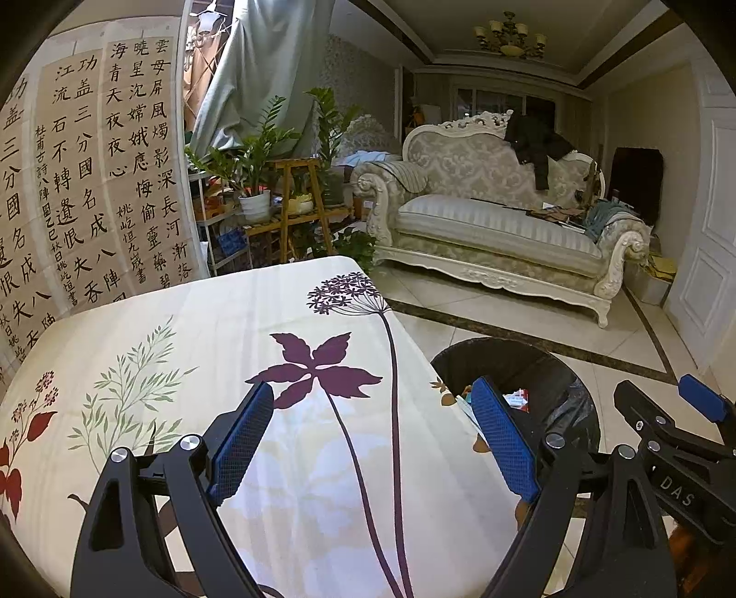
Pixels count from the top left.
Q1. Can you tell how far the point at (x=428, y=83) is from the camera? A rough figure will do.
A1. 4.2m

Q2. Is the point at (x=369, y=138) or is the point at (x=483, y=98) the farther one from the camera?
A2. the point at (x=483, y=98)

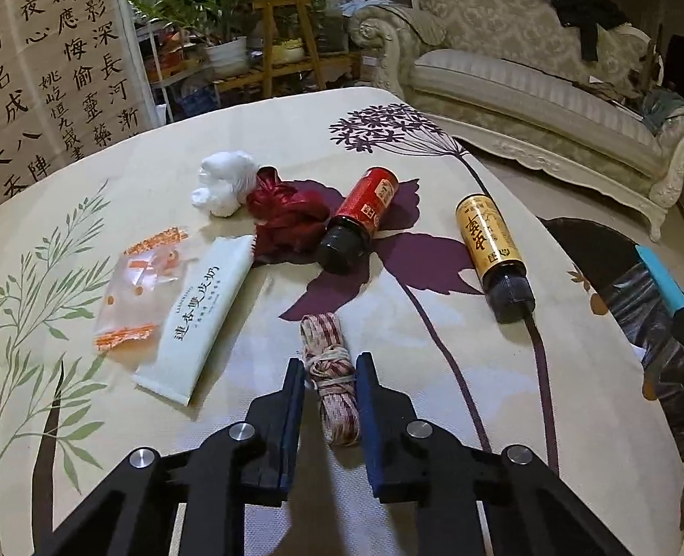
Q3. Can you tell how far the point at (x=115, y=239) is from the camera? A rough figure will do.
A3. 0.2m

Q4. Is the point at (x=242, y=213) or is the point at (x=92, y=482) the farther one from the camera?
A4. the point at (x=242, y=213)

